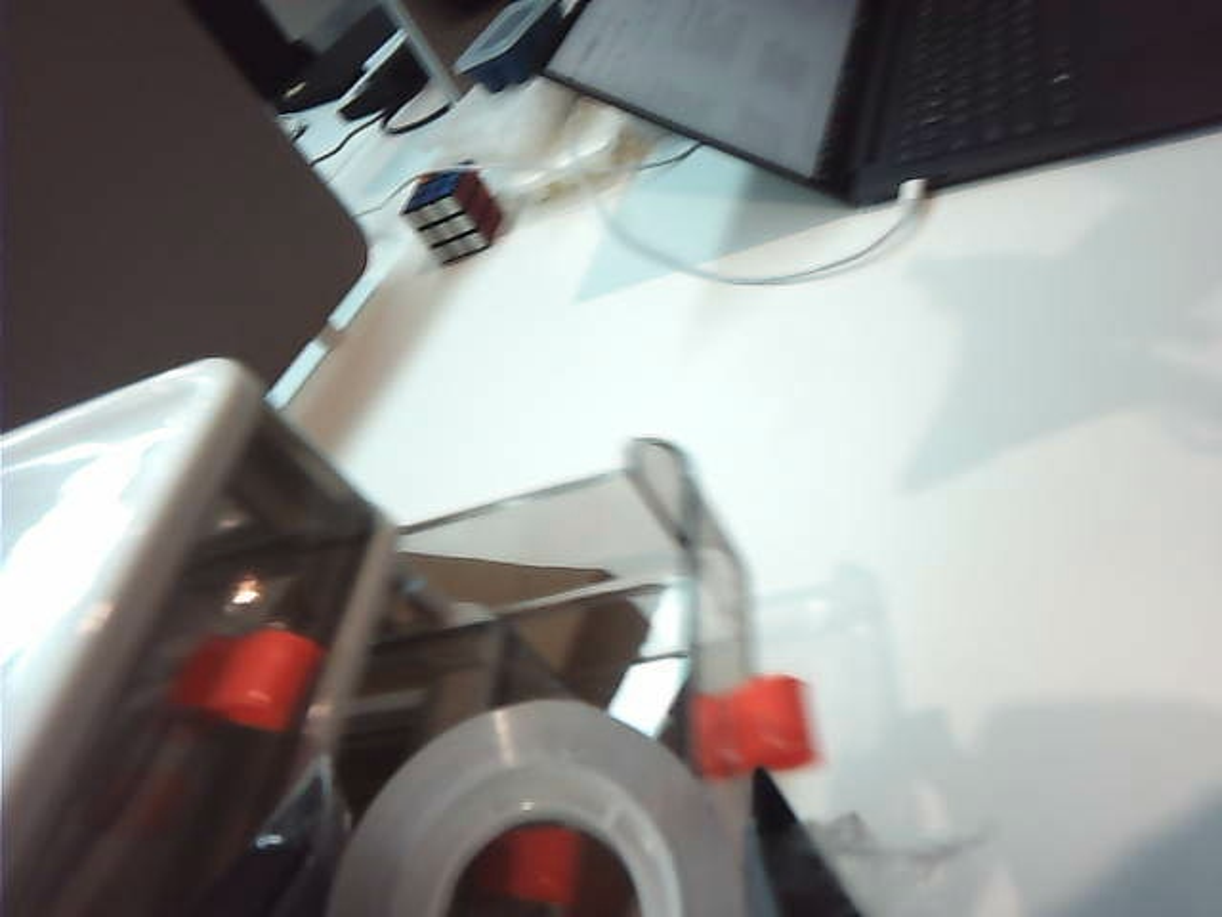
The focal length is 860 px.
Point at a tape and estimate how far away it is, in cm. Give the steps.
Location: (531, 763)
Edge pixels: (369, 809), (713, 809)
Apparent size = 713 - 369 = 344 px
True size: about 4.0 cm
Depth = focal length * true size / apparent size = 860 * 4.0 / 344 = 10.0 cm
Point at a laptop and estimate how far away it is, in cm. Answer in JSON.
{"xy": [850, 96], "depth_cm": 63.3}
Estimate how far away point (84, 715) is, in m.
0.14
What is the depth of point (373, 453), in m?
0.65
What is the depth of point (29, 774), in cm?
13.1
